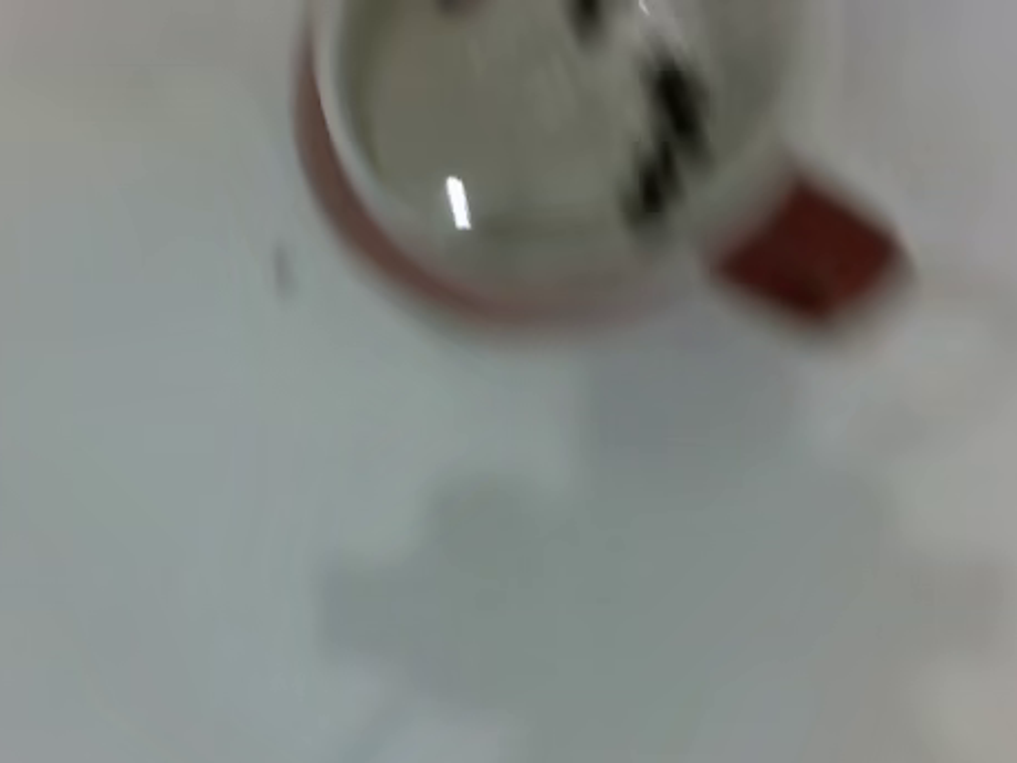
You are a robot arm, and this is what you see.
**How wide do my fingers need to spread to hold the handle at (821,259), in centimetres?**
Somewhere near 2.7cm.

